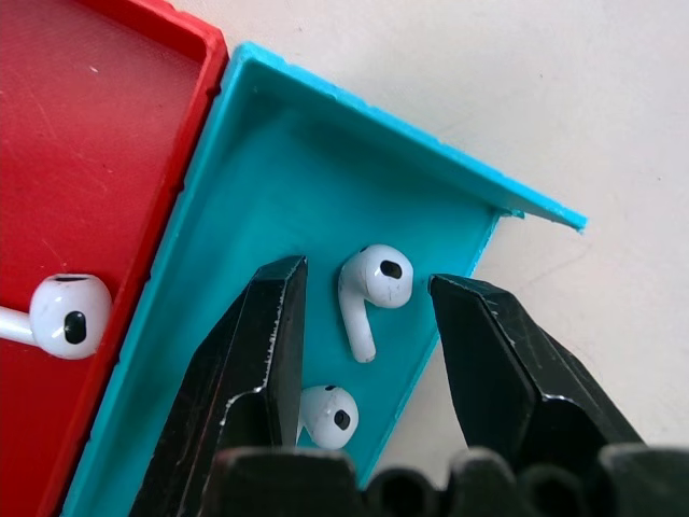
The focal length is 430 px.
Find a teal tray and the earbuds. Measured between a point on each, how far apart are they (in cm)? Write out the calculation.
Teal tray: at (268, 173), depth ≈ 9.8 cm
Earbuds: at (371, 285), depth ≈ 9.8 cm
Gap in the image plane ≈ 3.5 cm
Depth gap = 9.8 - 9.8 = 0.0 cm
Straight-line distance = √(gap in the image plane² + depth gap²) = √(3.5² + 0.0²) = 3.5 cm
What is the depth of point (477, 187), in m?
0.094
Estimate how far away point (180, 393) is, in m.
0.066
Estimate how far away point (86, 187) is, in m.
0.092
